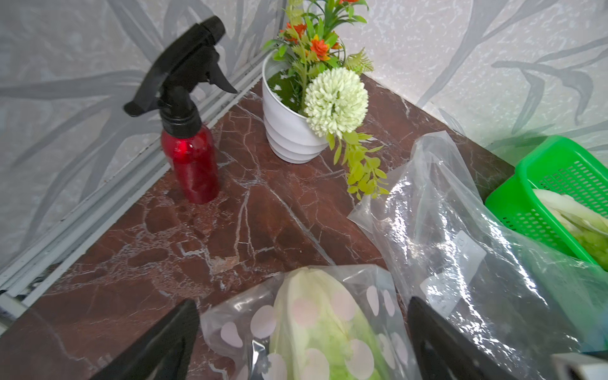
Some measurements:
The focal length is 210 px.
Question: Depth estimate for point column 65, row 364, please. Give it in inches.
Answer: 7.6

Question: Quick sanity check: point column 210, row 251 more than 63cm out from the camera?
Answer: No

